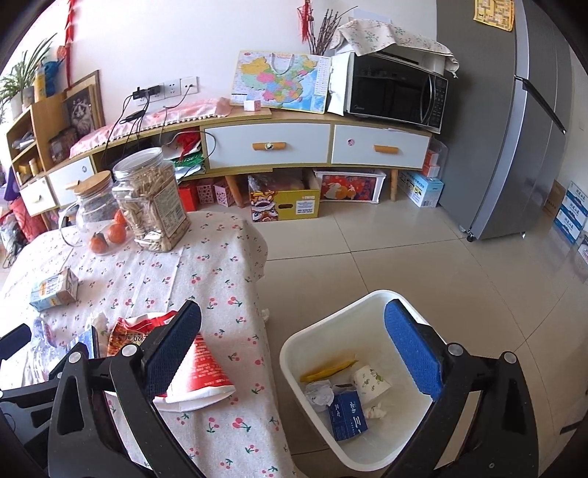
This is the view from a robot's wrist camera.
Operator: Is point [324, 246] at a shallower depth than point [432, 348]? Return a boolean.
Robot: False
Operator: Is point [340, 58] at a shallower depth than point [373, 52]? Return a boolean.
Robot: False
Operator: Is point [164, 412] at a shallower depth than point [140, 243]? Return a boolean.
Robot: True
